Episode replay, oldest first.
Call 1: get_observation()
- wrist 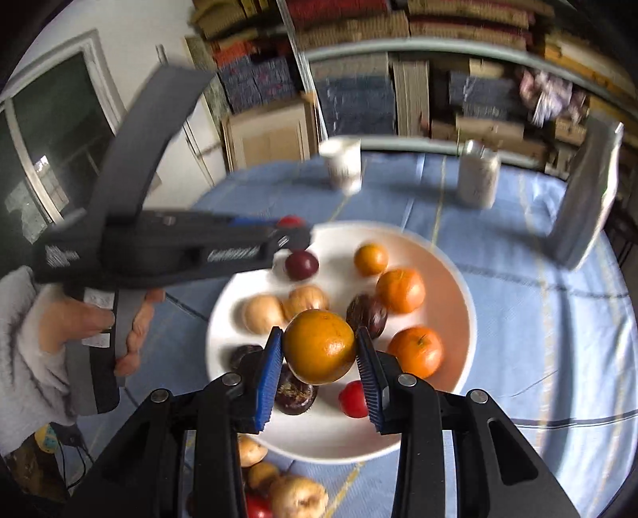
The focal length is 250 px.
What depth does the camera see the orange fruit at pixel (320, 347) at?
10.4 centimetres
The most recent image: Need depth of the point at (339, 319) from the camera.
11.5 centimetres
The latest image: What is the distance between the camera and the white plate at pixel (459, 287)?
20.1 centimetres
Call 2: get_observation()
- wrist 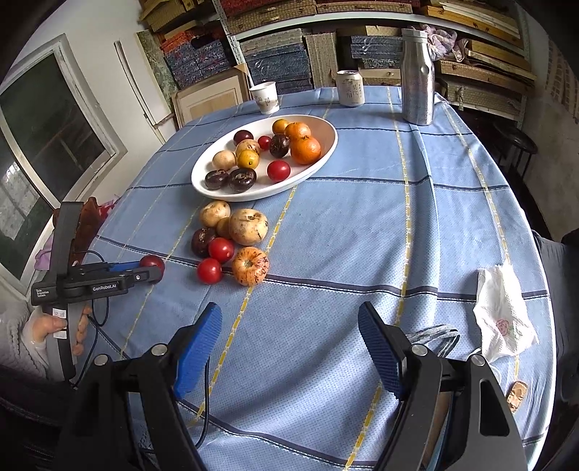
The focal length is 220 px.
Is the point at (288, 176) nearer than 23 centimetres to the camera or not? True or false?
False
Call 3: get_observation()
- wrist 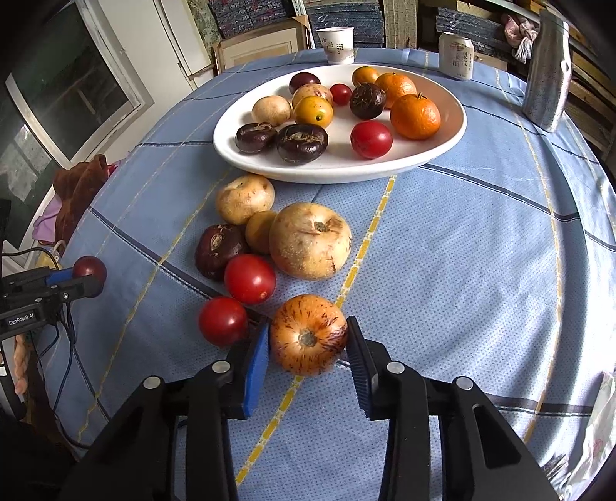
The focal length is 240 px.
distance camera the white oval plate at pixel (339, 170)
13.4 centimetres
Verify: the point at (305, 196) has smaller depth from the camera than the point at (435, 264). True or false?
False
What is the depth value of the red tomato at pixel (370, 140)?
15.4 centimetres
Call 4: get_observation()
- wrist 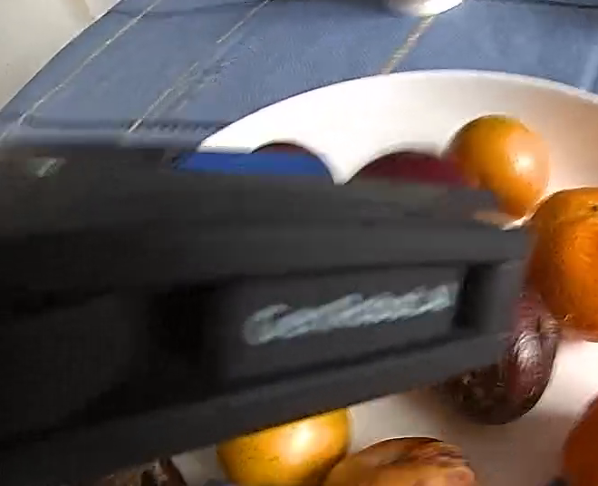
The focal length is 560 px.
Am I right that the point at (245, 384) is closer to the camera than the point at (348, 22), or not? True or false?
True
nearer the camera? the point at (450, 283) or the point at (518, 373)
The point at (450, 283)
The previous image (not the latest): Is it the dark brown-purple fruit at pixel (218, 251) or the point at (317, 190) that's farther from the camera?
The point at (317, 190)
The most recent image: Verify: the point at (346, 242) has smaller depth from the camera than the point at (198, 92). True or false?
True
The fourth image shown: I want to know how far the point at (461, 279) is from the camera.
6.5 centimetres
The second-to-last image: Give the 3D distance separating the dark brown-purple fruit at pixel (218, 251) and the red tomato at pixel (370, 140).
13.4 centimetres
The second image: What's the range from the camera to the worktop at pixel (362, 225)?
24.8 centimetres
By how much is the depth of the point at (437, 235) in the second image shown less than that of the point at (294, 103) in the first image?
84.4 centimetres
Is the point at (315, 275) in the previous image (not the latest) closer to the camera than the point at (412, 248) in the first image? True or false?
True
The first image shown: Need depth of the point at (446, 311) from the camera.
20.3 centimetres
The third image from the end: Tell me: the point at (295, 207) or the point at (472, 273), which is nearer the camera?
The point at (472, 273)
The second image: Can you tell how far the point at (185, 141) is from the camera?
57.6 centimetres
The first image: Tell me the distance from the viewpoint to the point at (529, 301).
20.0 centimetres
